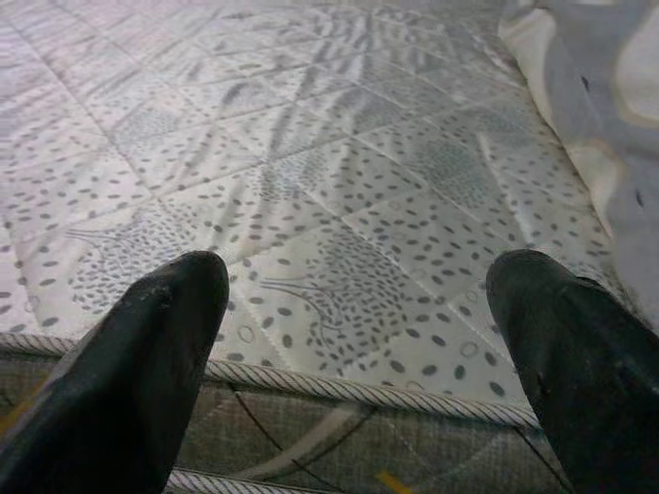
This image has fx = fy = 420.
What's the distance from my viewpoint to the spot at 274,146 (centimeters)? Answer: approx. 39.3cm
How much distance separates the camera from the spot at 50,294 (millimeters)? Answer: approx. 249mm
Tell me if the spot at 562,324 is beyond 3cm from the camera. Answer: yep
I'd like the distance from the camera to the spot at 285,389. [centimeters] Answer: approx. 21.2cm
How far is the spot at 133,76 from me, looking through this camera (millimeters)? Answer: approx. 510mm
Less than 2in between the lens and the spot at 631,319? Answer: nope
